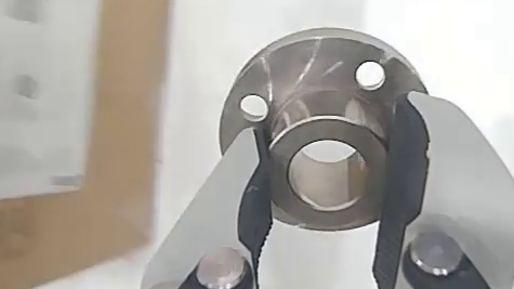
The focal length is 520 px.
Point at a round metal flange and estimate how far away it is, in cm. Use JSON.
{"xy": [323, 91], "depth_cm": 14.0}
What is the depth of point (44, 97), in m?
0.270
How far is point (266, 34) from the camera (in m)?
0.335
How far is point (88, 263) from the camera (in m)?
0.317
